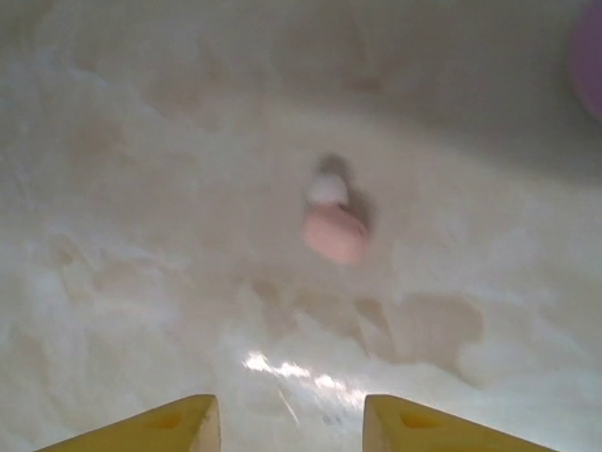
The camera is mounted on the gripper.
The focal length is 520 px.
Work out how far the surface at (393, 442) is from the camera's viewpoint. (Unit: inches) 2.8
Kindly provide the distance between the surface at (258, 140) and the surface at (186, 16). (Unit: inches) 2.0
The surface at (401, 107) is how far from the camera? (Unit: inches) 6.0
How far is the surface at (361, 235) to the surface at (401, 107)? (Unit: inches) 1.6
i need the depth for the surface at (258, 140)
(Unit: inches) 6.8
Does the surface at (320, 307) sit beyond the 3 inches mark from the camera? Yes
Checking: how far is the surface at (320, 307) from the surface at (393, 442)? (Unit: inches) 4.0
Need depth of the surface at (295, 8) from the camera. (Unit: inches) 6.3
